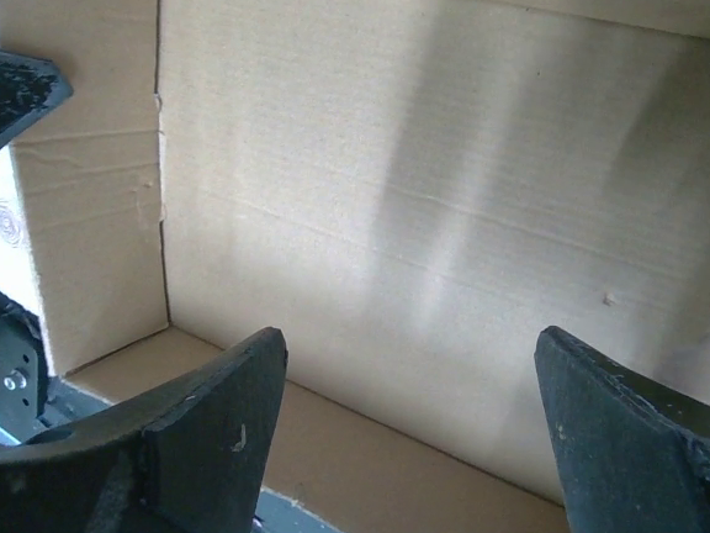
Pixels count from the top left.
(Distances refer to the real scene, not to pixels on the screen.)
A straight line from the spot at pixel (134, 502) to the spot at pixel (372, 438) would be 0.172 m long.
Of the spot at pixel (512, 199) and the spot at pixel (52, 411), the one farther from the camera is the spot at pixel (52, 411).
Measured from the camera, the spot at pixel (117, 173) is 0.247 m away.
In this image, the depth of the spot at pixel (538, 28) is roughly 0.169 m.
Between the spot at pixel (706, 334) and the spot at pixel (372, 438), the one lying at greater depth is the spot at pixel (372, 438).
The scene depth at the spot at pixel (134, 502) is 0.074 m.
